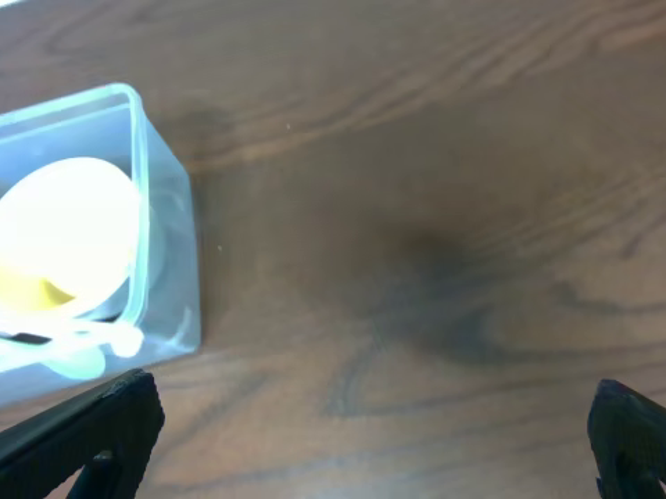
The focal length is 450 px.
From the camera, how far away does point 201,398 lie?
0.322 meters

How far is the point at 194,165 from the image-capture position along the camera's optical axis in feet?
1.347

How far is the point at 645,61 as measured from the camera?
354mm

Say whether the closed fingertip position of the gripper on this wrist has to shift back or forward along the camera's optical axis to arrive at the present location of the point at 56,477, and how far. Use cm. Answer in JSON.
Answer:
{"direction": "back", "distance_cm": 2.2}

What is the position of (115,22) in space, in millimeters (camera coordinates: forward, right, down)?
(512, -238, -251)

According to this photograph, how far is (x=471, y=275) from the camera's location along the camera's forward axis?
315mm

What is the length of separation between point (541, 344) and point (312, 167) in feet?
0.736

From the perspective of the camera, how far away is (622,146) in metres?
0.329

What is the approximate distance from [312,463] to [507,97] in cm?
32.0

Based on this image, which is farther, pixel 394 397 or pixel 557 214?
pixel 557 214

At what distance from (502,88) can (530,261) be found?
0.160m

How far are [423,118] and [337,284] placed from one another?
0.533ft

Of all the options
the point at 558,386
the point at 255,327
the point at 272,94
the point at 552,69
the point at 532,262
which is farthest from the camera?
the point at 272,94

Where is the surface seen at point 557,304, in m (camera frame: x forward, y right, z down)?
(0.294, 0.152, 0.037)

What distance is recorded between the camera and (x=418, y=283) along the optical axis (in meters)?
0.322

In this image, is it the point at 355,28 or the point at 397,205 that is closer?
the point at 397,205

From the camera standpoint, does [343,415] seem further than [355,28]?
No

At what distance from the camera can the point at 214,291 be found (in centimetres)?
35.4

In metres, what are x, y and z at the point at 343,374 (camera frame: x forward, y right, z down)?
(0.307, 0.008, 0.085)

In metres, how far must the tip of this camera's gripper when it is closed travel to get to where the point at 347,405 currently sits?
0.215

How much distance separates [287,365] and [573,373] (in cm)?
18.9

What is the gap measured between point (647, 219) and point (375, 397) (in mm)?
229

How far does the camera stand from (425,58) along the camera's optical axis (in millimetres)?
404

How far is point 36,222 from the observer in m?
0.332

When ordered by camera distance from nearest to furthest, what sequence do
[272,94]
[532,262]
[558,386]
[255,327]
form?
[558,386] → [532,262] → [255,327] → [272,94]

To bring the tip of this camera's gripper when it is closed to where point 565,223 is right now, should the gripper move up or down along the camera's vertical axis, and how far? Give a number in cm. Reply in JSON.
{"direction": "up", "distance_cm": 5.3}

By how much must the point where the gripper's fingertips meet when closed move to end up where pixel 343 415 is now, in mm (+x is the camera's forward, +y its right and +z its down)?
(202, 0, 75)
